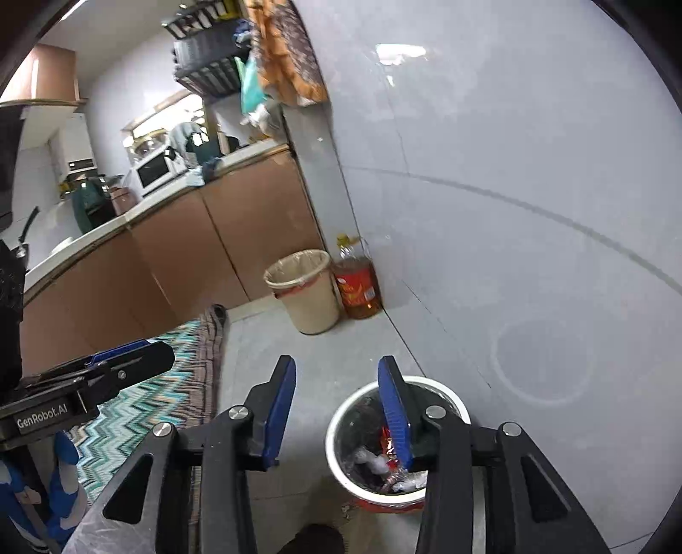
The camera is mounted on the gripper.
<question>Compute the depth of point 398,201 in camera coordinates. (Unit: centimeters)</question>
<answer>Roughly 51.0 centimeters.</answer>
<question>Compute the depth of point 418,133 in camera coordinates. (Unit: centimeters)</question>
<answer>It's about 31.1 centimeters away.</answer>
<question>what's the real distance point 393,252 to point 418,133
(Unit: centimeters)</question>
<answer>About 39.6 centimeters, straight-line.</answer>
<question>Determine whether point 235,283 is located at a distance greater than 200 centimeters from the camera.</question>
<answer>no</answer>
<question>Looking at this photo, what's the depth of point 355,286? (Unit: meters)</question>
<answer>About 1.019 meters from the camera.</answer>
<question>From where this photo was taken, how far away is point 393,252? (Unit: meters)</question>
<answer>Estimated at 0.688 meters.</answer>
